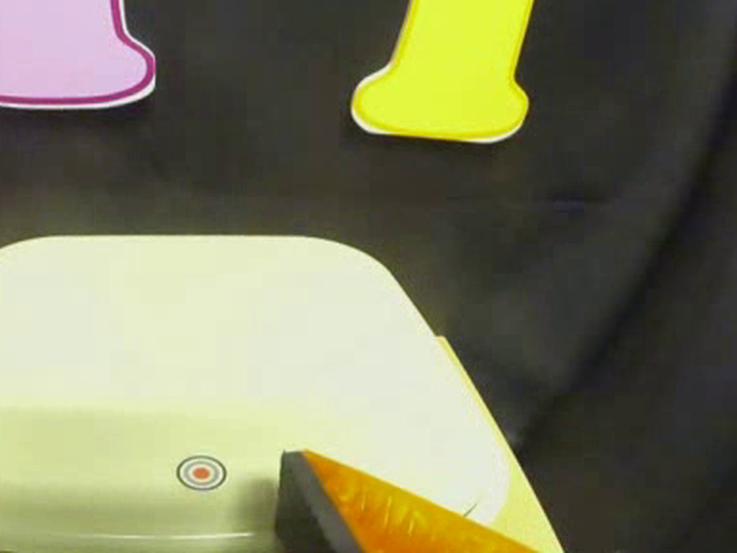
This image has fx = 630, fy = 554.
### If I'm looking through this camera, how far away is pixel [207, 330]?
243 mm.

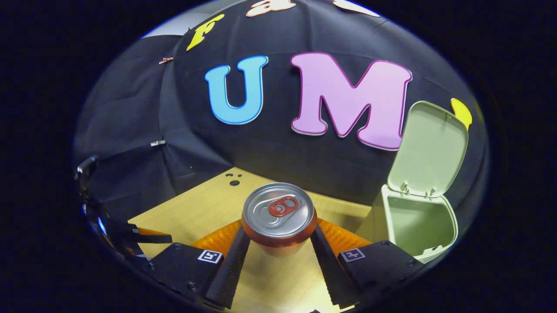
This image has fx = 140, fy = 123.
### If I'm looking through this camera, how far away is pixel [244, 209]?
98 mm.

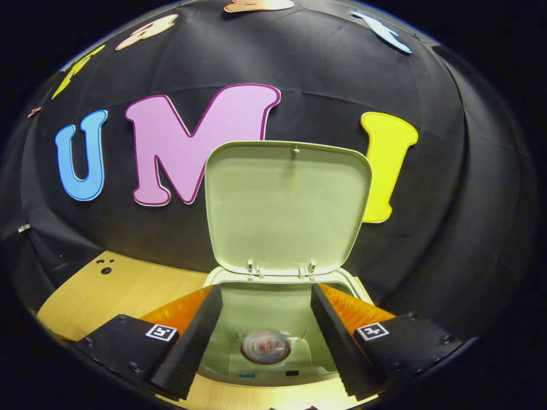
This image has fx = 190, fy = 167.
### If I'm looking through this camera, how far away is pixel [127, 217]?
405 mm.

